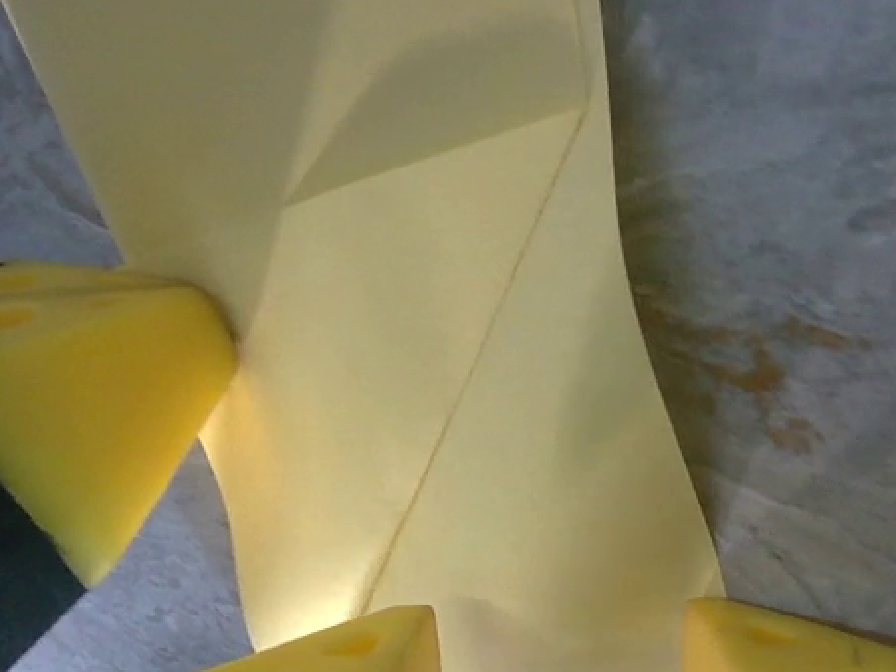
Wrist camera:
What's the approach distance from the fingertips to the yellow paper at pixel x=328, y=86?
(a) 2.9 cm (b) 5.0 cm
(a) 2.9 cm
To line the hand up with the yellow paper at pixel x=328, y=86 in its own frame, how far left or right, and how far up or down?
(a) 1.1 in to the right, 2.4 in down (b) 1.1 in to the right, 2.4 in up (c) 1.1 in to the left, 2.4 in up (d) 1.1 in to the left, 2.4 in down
(c) 1.1 in to the left, 2.4 in up
